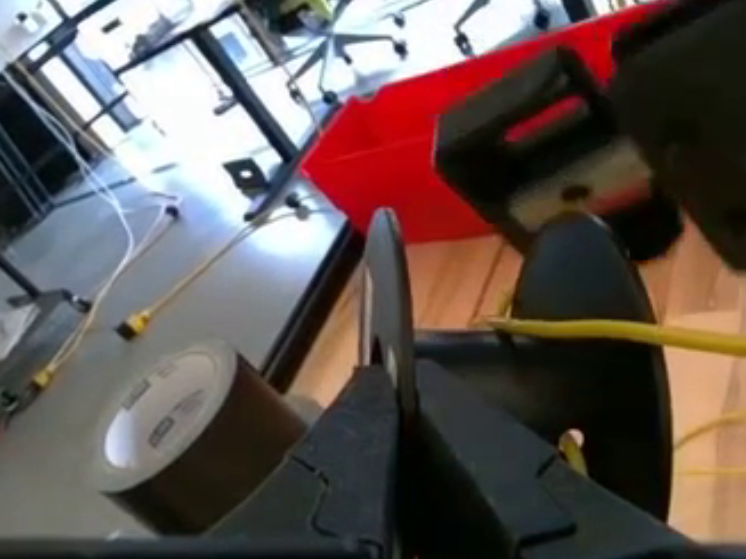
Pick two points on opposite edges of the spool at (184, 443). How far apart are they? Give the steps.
Actual span ≈ 9.8 cm
Opposite edges: (122, 506), (256, 372)
Span in pixels = √((256 - 122)² + (506 - 372)²) = 190 px
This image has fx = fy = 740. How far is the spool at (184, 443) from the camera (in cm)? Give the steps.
Distance = focal length × actual span / span in pixels = 740 × 9.8 / 190 = 38.2 cm
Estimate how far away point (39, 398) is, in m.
2.974
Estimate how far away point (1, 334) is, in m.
3.423
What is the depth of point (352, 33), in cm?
343.5
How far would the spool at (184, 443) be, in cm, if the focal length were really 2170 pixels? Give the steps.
Distance = focal length × actual span / span in pixels = 2170 × 9.8 / 190 = 111.9 cm
